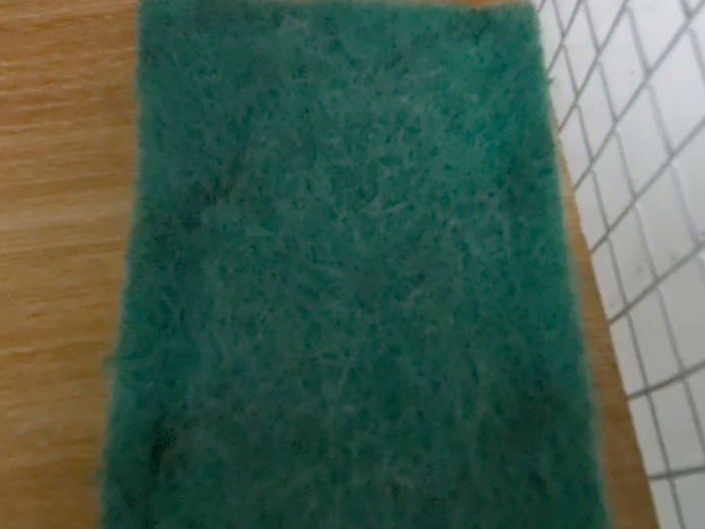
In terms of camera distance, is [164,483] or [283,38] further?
[283,38]

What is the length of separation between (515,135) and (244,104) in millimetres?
44

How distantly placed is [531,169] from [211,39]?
0.056 metres

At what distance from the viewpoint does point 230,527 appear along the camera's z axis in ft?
0.294

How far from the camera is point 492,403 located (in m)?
0.096

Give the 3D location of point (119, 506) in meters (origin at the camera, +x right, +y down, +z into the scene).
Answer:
(-0.030, 0.029, 0.090)

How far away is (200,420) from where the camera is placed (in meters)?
0.093

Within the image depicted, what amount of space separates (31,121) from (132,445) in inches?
2.63

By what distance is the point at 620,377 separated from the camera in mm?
119

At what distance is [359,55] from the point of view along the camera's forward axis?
0.373 ft

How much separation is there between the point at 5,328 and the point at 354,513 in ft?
0.218

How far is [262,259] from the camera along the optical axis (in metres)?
0.101

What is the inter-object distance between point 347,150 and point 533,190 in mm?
30

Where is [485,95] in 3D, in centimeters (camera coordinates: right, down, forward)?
(2.2, -2.6, 11.2)

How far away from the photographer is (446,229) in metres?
0.104

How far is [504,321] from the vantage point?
0.100m

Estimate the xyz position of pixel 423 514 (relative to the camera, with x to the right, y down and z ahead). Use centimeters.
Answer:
(1.0, 3.1, 9.1)

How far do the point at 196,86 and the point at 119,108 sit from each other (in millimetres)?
28

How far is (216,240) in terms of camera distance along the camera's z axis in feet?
0.334
